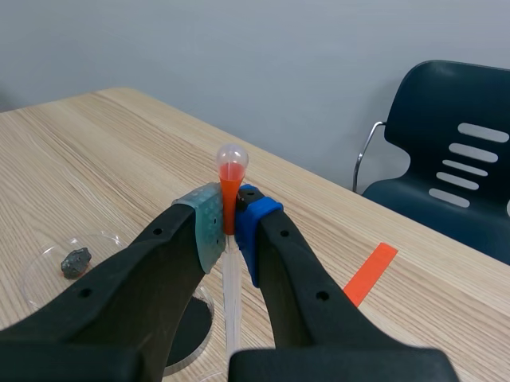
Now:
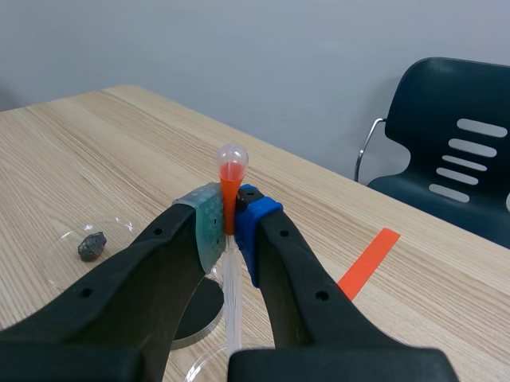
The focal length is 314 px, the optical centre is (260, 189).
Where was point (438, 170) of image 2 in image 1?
[438, 175]
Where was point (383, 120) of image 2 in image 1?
[383, 124]
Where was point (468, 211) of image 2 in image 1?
[468, 216]
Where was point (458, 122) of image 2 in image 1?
[459, 126]
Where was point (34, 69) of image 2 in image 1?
[28, 69]
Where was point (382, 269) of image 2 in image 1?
[378, 288]
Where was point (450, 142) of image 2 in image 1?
[451, 146]
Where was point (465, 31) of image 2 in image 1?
[467, 33]
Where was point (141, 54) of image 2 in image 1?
[137, 54]
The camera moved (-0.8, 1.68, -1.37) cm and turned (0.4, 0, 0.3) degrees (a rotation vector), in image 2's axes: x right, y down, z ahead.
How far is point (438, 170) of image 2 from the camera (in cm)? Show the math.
Same point in image 1: (438, 175)
Lens distortion: small
Corrected for the turn = (438, 175) rotated by (-0.4, 0, -0.3) degrees = (438, 176)
Shift in y = 176 - 170 = 6 px, too small to triangulate
Estimated depth ~ 84.5 cm
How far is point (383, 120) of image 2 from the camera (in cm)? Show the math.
Same point in image 1: (383, 124)
Lens distortion: small
Corrected for the turn = (383, 124) rotated by (-0.4, 0, -0.3) degrees = (382, 126)
Shift in y = 126 - 120 = 6 px, too small to triangulate
Estimated depth ~ 85.4 cm
